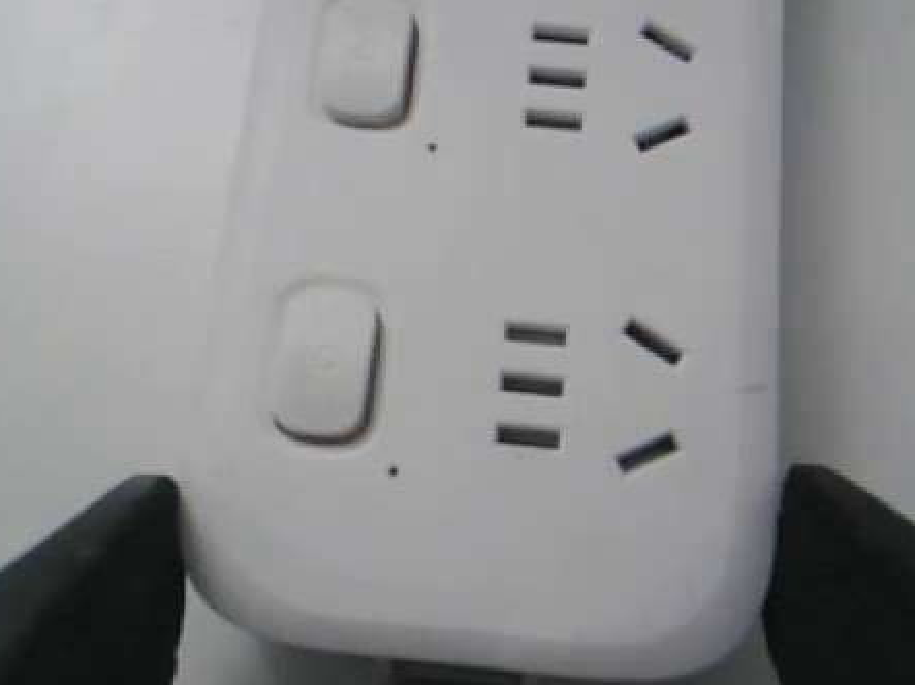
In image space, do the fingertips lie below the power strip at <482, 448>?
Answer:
Yes.
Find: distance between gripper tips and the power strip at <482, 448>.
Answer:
26 millimetres away.
